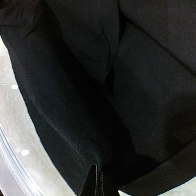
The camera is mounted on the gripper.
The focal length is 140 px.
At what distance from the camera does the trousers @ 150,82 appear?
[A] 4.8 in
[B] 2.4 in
[A]
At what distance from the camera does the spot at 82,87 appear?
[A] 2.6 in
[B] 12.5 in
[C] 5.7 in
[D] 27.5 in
[C]
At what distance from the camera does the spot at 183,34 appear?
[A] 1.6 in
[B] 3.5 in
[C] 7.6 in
[B]
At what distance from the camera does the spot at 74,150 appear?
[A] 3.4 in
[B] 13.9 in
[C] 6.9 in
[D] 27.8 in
[C]
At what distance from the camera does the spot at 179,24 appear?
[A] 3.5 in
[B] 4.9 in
[A]
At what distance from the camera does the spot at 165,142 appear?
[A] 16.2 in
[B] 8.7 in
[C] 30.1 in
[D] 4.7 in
[D]
